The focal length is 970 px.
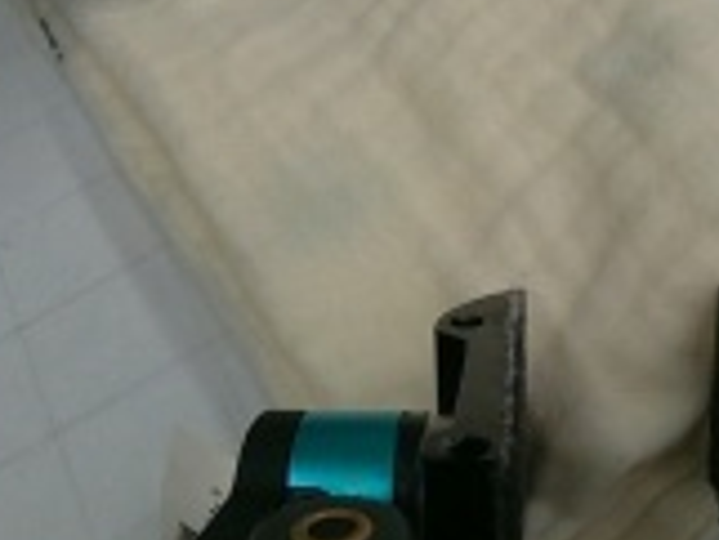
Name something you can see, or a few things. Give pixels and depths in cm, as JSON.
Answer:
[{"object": "cloth", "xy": [471, 51], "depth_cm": 13.8}]

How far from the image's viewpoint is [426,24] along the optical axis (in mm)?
146

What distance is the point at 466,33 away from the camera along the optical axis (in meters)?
0.141

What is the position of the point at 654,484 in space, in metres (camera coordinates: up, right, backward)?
(-0.022, 0.030, -0.095)

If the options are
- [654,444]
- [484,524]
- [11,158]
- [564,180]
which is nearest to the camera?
[484,524]

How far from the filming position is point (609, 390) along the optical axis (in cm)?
9.7

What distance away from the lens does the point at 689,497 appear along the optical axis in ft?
0.309

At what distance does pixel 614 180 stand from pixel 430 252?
24mm

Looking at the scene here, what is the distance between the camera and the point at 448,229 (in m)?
0.120

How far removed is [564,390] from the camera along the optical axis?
10.0 cm

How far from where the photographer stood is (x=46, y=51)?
18.5 centimetres

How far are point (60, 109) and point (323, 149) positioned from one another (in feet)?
0.197

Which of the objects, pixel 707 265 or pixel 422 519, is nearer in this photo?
pixel 422 519

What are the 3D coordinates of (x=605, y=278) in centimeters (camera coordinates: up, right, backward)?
(-0.1, 2.7, -10.5)

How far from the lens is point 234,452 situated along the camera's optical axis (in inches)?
4.80

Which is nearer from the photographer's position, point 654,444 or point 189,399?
point 654,444

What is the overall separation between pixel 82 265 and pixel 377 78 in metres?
0.053

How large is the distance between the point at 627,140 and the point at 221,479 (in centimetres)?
6.4
